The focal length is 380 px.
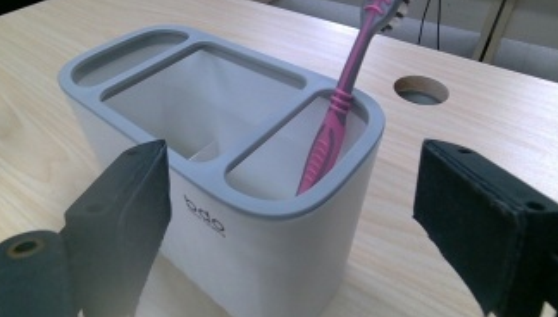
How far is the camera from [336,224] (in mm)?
141

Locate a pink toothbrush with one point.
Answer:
[353,68]

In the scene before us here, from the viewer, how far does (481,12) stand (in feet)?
4.221

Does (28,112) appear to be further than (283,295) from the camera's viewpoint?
Yes

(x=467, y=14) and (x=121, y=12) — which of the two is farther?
(x=467, y=14)

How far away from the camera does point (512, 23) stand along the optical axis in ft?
4.113

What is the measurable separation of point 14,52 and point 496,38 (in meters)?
1.409

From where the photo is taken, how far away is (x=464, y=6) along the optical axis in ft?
4.276

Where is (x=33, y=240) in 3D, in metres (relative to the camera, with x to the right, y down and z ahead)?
(-0.042, 0.014, 0.062)

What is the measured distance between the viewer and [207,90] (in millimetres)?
221

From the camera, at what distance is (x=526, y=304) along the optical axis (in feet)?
0.244

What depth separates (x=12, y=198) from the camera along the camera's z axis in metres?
0.265

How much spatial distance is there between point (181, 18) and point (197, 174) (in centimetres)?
42.6

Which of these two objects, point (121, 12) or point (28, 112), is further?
point (121, 12)

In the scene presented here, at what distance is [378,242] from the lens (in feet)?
0.782

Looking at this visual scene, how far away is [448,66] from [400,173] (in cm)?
17.3

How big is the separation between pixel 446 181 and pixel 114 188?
7.3cm

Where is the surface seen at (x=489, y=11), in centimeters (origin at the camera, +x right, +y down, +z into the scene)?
(70.4, -49.3, 125.9)
